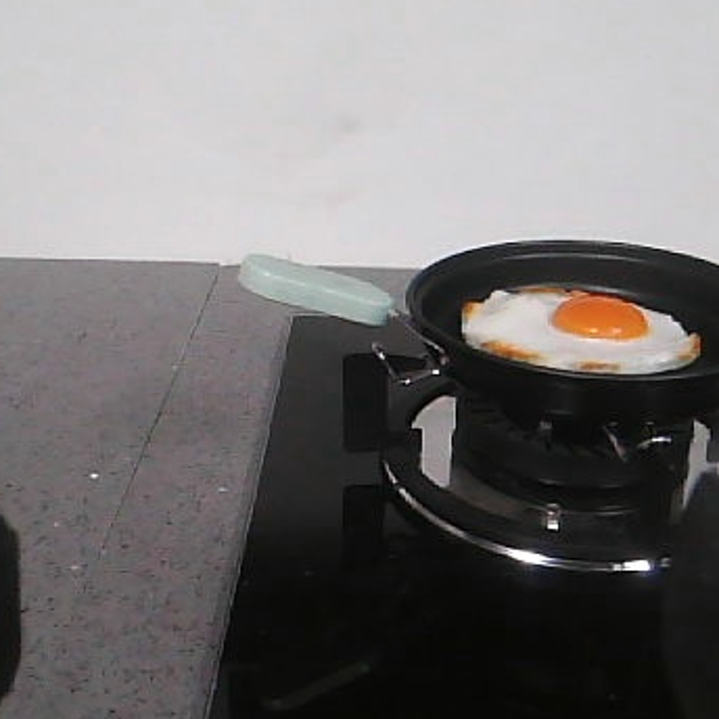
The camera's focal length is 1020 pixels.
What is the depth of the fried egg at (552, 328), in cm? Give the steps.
Physical size ≈ 10.6 cm
Edges: (463, 319), (698, 343)
Size in pixels = √((698 - 463)² + (343 - 319)²) = 236 px
Depth = focal length × physical size / size in pixels = 1020 × 10.6 / 236 = 45.8 cm
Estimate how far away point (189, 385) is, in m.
0.573
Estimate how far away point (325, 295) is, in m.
0.415
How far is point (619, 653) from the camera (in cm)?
37.9
